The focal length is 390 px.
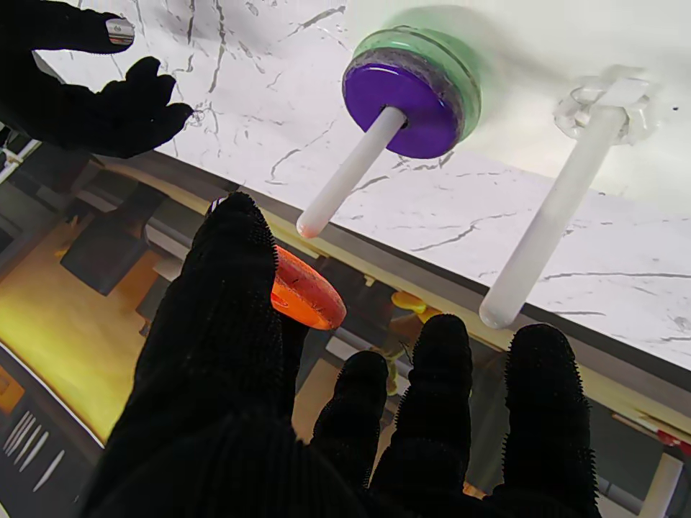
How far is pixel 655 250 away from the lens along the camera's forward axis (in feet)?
0.756

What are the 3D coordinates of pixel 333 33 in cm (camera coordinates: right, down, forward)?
(-0.8, -13.2, 23.4)

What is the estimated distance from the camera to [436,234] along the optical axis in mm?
354

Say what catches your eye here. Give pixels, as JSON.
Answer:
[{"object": "green ring", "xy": [463, 65]}]

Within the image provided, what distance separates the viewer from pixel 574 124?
0.150m

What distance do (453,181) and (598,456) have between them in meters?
0.452

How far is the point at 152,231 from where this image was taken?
32.51 inches

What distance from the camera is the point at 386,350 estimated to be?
0.630 m

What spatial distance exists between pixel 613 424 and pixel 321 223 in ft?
1.838

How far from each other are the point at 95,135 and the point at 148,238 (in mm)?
606

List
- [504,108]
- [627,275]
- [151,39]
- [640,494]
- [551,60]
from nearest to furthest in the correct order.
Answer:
[551,60] → [504,108] → [627,275] → [151,39] → [640,494]

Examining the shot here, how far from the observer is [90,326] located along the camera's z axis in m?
0.769

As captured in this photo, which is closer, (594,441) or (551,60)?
(551,60)

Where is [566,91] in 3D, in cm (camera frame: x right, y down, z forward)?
(7.7, -5.9, 14.4)

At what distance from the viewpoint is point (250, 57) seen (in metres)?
0.299

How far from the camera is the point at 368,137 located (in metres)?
0.164

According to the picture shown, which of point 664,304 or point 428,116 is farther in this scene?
point 664,304

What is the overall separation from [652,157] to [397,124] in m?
0.092
